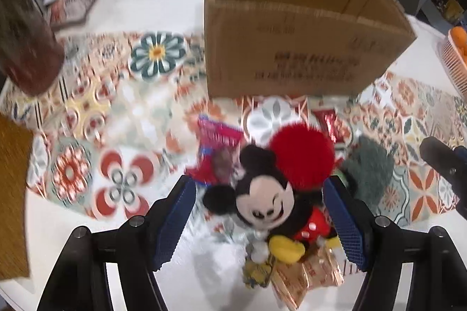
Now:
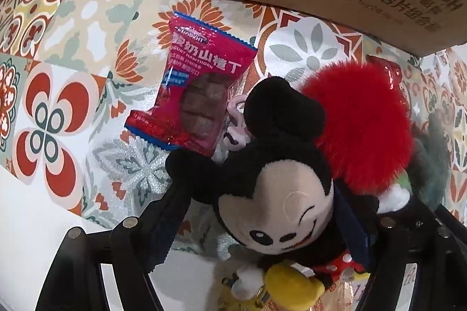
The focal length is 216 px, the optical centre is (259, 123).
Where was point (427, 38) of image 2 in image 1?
[351, 84]
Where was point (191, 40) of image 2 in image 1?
[210, 131]
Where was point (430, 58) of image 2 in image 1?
[369, 91]
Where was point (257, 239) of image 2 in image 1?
[256, 216]
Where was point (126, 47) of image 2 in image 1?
[170, 134]
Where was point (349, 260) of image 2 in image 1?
[314, 228]
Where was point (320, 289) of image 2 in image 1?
[301, 247]
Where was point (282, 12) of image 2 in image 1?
[253, 98]
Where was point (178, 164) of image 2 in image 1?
[214, 188]
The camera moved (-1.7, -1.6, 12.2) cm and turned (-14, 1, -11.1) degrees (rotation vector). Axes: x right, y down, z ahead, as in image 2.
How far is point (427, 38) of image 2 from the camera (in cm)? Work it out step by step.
In image 1: (351, 84)
Lens distortion: too large to triangulate
Depth by eye ≈ 14.6 cm
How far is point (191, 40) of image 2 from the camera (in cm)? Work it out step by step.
In image 1: (210, 131)
Lens distortion: too large to triangulate
Depth by eye ≈ 10.7 cm
